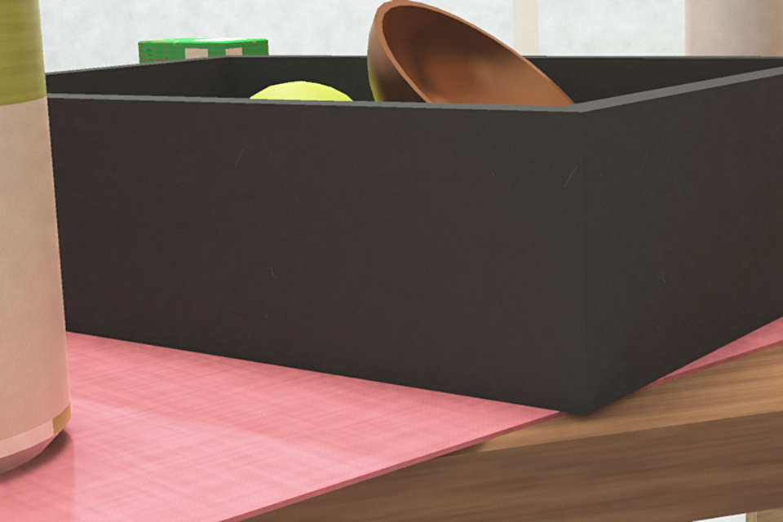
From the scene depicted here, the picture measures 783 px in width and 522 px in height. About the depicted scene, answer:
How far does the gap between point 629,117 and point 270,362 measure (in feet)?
0.418

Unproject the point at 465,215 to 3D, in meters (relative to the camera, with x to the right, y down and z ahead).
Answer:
(0.019, -0.012, 0.387)

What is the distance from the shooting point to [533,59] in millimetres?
585

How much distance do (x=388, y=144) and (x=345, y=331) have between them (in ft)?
0.180

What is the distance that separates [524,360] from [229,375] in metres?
0.090

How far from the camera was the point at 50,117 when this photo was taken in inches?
18.71

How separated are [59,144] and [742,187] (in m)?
0.208

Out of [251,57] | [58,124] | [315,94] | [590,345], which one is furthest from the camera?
[251,57]

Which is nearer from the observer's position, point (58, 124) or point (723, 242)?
point (723, 242)

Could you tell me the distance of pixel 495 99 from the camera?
0.564 m

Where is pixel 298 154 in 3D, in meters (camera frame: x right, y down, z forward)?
(-0.025, -0.029, 0.417)

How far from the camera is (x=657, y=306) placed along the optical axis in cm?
40.2

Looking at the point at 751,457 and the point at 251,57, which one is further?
the point at 251,57

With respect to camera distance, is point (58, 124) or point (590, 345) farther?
point (58, 124)

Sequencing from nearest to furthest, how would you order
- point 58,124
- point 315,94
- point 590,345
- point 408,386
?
point 590,345 < point 408,386 < point 58,124 < point 315,94

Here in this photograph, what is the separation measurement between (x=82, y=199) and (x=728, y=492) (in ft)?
0.709

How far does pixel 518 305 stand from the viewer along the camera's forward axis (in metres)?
0.382

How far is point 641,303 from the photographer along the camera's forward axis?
39.4 centimetres

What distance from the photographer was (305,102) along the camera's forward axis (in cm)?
42.0

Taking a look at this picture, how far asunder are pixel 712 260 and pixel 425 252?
87 mm

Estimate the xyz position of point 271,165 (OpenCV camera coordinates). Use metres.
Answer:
(-0.034, -0.027, 0.424)

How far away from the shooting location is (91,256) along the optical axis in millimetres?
475

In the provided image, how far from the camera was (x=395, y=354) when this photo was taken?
1.341 ft
